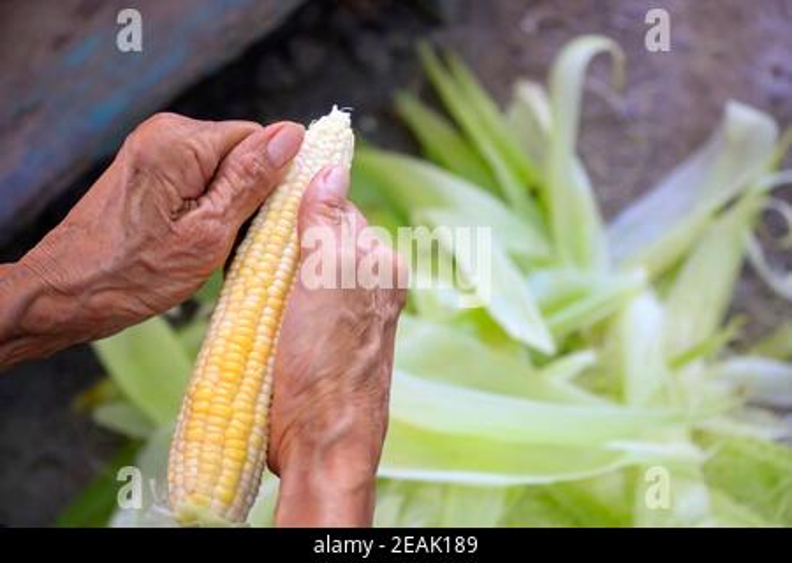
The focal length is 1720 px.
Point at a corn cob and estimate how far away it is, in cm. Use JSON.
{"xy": [245, 350], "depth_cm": 76.6}
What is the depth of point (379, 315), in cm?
77.4
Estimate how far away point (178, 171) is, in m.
0.815
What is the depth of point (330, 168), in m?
0.783
